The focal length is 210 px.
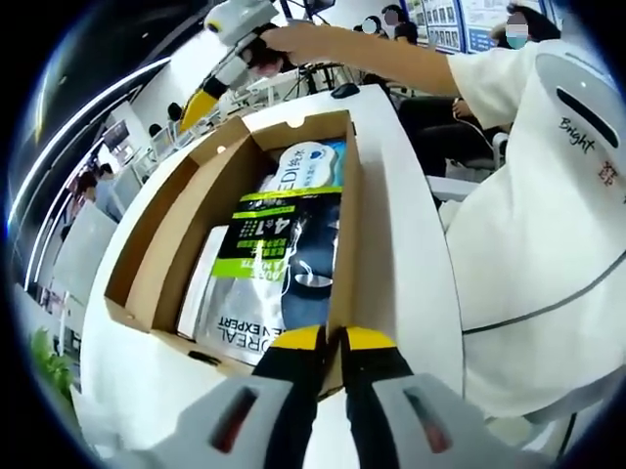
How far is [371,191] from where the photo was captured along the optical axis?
0.885ft

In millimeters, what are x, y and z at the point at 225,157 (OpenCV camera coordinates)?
(-148, -116, 256)

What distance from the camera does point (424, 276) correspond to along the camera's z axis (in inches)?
7.41

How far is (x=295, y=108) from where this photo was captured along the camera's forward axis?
0.556m

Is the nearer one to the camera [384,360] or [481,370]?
[384,360]

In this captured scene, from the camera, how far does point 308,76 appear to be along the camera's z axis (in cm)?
73.2

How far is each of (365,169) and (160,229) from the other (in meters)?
0.328

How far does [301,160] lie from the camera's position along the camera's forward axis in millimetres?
230

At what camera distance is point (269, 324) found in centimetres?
13.3

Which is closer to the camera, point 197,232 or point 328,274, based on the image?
point 328,274

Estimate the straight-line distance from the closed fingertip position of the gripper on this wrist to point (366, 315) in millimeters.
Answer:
73

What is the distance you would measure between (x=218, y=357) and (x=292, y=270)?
0.089 metres

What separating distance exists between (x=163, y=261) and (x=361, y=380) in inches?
8.42

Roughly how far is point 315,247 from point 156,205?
0.297m

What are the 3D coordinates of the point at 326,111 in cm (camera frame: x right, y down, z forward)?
(-0.5, -33.5, 47.4)

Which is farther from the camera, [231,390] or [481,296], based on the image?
[481,296]

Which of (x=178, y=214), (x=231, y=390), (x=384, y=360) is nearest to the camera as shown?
(x=231, y=390)

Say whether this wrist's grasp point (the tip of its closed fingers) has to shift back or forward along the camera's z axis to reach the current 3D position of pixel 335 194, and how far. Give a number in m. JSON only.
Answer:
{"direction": "forward", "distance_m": 0.062}

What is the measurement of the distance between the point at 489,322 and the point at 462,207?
16.1cm

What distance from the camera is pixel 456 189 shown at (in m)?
0.344

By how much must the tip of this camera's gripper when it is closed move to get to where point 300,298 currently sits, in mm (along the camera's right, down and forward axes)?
(-17, -8, 16)

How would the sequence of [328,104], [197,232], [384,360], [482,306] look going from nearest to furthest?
[384,360], [482,306], [197,232], [328,104]

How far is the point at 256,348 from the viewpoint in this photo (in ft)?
0.408

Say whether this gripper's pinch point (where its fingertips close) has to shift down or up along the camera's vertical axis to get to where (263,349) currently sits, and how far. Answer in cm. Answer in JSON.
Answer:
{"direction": "down", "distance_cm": 2.7}

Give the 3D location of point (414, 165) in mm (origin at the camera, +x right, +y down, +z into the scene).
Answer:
(131, -110, 280)

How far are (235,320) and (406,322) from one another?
14.7cm

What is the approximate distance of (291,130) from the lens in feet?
0.865
